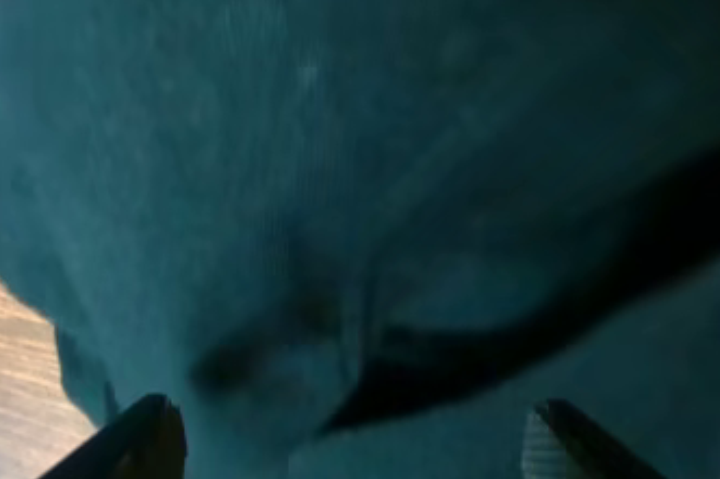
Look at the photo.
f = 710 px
Query: Are my finger tips less than 5.1 cm off from the black garment at [413, 63]? True or false?
Result: false
